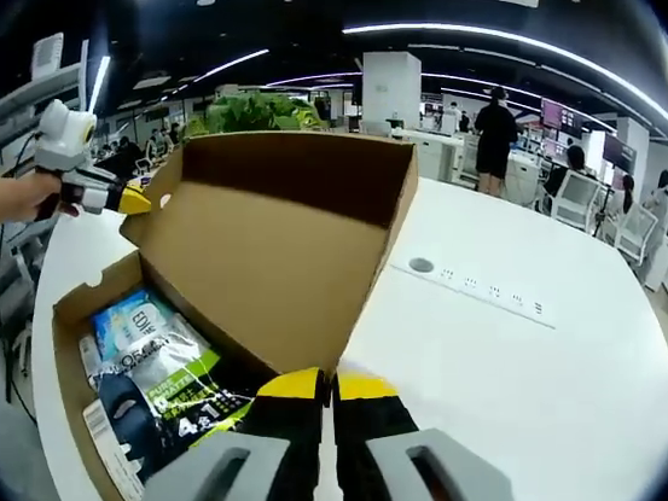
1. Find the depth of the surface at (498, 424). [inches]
about 6.4 in
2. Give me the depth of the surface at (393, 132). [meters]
about 2.946 m
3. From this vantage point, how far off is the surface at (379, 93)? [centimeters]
about 470.5 cm
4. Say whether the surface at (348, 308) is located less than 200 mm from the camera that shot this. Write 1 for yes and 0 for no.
1
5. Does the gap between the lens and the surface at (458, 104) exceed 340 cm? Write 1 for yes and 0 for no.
1
